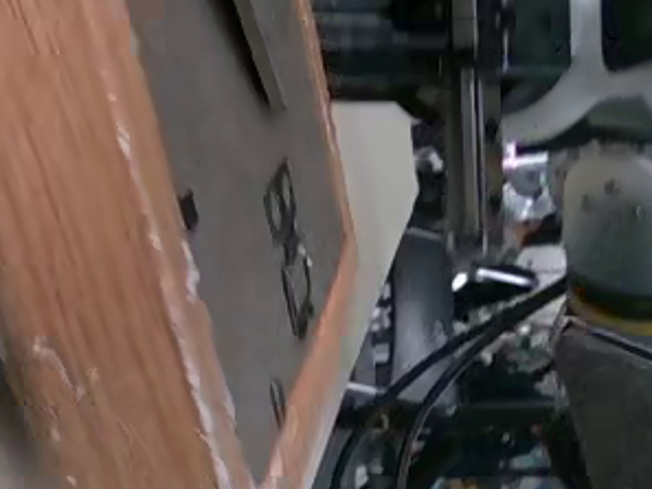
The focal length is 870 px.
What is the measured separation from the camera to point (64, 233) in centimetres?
9.5

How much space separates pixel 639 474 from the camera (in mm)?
88

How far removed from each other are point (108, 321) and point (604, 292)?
300 mm

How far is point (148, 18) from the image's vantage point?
0.11 meters

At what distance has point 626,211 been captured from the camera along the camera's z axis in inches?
12.96

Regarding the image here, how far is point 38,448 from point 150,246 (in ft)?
0.12

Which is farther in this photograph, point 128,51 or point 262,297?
point 262,297

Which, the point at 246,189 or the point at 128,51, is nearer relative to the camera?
the point at 128,51

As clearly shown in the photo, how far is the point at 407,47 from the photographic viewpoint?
0.23 m

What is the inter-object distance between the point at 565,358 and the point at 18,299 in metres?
0.07

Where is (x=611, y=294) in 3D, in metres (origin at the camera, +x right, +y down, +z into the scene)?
(0.113, 0.021, 0.364)

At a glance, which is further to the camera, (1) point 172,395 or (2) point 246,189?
(2) point 246,189

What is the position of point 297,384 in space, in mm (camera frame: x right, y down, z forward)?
(-5, 26, 161)

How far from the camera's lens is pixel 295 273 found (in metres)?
0.17

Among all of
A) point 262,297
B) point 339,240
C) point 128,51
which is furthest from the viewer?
point 339,240

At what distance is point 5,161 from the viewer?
93 mm

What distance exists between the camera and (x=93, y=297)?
0.318ft

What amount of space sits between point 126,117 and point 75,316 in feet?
0.08

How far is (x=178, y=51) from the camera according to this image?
0.387ft

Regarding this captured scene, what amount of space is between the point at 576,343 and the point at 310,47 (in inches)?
4.04

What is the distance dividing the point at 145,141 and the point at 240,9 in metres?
0.06

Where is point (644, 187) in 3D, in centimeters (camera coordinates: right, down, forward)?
(10.8, -1.9, 31.6)

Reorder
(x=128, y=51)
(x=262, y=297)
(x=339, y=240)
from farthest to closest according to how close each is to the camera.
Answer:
(x=339, y=240) → (x=262, y=297) → (x=128, y=51)
